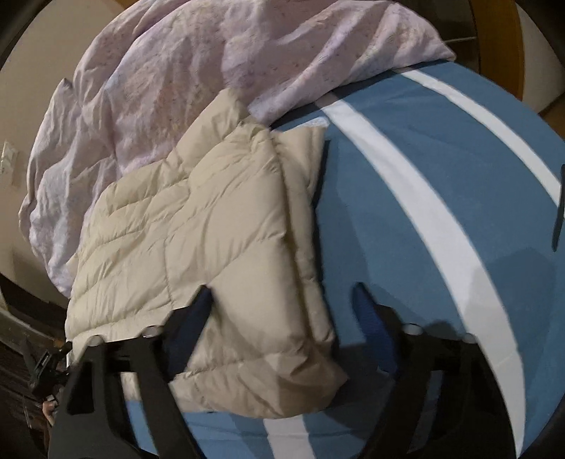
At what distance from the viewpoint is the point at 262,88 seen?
216 mm

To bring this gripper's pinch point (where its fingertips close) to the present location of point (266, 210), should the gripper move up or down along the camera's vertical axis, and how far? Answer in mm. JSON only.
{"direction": "up", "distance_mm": 47}

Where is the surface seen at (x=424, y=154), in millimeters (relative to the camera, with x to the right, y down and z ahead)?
(114, -60, 140)

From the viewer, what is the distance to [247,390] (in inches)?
3.42

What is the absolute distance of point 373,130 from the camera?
0.581 ft

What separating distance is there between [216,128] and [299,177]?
9.8 centimetres

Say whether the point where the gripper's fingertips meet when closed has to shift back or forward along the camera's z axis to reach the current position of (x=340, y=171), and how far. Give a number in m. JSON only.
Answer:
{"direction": "forward", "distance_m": 0.043}

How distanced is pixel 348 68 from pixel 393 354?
0.28 metres

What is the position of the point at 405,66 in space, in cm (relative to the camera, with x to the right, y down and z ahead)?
(17.1, -22.6, 20.1)

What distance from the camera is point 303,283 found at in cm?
10.7

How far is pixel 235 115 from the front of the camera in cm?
17.2

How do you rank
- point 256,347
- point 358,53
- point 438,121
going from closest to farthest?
point 256,347 < point 438,121 < point 358,53

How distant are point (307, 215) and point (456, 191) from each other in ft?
0.36

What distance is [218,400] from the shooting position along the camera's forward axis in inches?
3.64

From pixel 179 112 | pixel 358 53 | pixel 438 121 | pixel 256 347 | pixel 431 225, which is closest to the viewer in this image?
pixel 256 347

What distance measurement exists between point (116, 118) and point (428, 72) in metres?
0.45

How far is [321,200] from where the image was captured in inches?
6.61

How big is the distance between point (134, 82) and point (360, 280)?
0.34 m

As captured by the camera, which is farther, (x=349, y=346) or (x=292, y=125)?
(x=292, y=125)

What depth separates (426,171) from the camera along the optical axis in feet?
0.44

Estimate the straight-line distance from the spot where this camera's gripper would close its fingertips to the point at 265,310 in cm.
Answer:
3.6

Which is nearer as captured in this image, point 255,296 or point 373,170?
point 255,296

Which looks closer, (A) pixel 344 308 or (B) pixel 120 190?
(A) pixel 344 308

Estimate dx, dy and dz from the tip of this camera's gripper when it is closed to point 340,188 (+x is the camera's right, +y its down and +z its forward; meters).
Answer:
(0.045, -0.069, 0.036)

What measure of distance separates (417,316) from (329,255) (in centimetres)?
7.1

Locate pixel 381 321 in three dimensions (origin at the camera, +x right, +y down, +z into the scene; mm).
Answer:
(41, 38, 77)

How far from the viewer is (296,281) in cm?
10.3
